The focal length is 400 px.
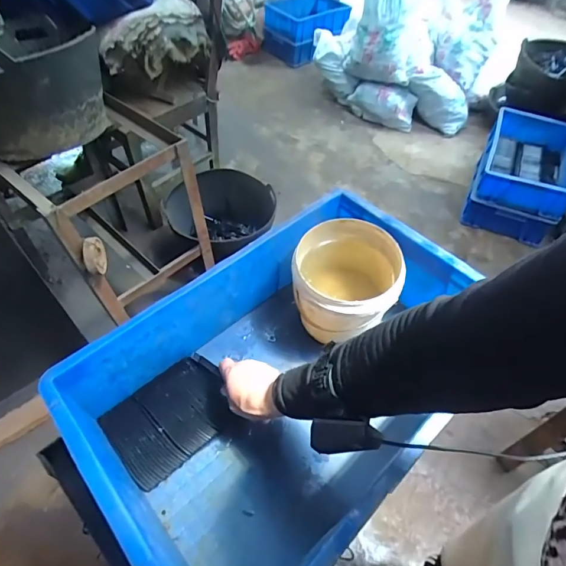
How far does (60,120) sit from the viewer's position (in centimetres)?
91.0

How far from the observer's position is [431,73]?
2229 mm

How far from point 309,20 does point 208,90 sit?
1283mm

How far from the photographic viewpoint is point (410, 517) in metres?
1.064

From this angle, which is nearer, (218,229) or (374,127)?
(218,229)

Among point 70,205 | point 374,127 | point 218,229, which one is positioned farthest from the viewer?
point 374,127

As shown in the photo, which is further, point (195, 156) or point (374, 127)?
point (374, 127)

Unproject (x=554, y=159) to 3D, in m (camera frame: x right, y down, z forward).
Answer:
(1.280, -0.580, 1.844)

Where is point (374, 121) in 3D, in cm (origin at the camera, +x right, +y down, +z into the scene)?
(53.7, -94.6, 231.6)

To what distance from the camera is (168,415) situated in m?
0.572

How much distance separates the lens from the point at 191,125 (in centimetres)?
181.1

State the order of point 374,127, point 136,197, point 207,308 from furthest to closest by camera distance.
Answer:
point 374,127 > point 136,197 > point 207,308

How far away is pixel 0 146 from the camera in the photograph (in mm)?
926

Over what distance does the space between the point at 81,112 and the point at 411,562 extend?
1351 mm

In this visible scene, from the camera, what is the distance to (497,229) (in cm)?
175.9

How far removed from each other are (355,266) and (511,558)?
41.7 cm

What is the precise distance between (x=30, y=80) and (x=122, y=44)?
21.06 inches

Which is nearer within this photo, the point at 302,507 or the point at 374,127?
the point at 302,507

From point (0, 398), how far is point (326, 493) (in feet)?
3.671

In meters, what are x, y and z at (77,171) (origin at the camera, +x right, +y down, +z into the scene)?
(-0.904, -0.496, 1.789)

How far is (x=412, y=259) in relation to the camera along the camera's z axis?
24.29 inches

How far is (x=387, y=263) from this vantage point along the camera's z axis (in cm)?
64.4

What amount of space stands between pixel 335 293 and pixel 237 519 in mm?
368
